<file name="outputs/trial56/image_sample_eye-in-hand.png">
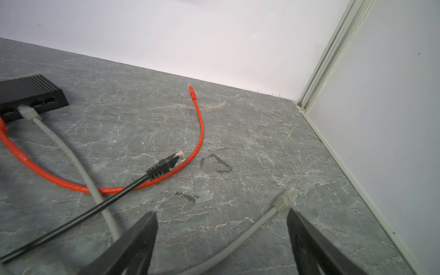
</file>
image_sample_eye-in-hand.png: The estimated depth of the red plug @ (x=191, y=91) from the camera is 0.329 m.
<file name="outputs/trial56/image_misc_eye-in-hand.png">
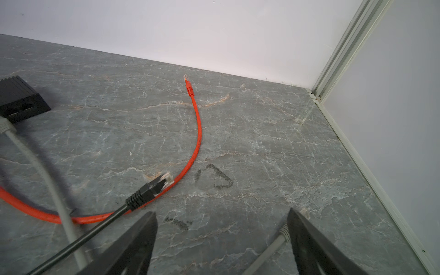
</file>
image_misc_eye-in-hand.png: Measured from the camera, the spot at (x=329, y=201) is 0.203 m away.
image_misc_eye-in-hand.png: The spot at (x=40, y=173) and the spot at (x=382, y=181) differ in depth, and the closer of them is the spot at (x=40, y=173).
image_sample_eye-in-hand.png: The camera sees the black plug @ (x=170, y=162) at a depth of 0.174 m.
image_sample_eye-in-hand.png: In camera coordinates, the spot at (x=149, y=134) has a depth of 0.250 m.
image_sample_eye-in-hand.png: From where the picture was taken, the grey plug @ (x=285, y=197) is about 0.199 m away.
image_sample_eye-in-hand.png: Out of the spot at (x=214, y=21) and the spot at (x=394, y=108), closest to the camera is the spot at (x=394, y=108).
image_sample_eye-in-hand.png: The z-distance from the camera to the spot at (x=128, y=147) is 0.222 m.
